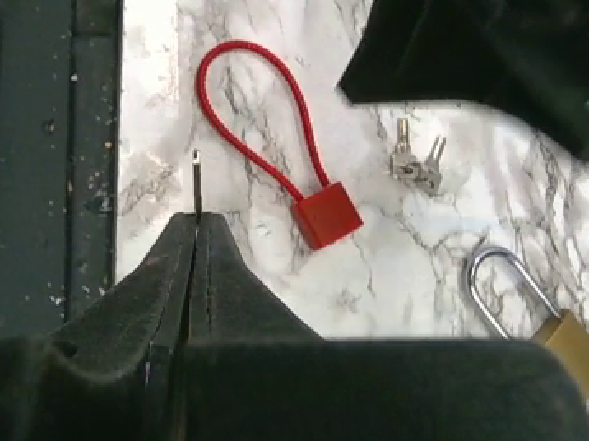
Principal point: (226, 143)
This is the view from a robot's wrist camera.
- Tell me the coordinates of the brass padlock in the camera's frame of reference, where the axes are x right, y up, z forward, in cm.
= (21.7, -12.4, 41.3)
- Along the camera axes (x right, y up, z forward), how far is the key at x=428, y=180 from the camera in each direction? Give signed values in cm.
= (13.3, -2.4, 42.6)
